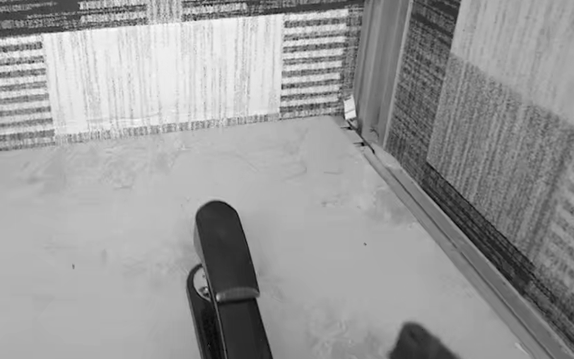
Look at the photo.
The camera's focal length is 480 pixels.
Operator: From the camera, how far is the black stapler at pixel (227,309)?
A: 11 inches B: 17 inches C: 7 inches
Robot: A
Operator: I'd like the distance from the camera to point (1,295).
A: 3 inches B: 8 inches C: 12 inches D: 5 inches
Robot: C
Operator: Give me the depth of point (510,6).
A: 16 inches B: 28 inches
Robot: A
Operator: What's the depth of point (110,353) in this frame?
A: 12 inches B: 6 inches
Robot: A
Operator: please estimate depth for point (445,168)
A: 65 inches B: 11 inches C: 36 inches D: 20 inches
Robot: D
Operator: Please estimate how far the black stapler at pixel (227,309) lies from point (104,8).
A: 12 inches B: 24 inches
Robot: A
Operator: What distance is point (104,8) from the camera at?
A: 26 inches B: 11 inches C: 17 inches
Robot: C
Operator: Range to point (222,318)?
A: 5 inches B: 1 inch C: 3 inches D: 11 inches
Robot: D
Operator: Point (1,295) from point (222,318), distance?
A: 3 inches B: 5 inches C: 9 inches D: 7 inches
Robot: D
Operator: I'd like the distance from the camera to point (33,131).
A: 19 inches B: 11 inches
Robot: A
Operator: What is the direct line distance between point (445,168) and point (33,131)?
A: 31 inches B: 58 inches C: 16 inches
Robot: C
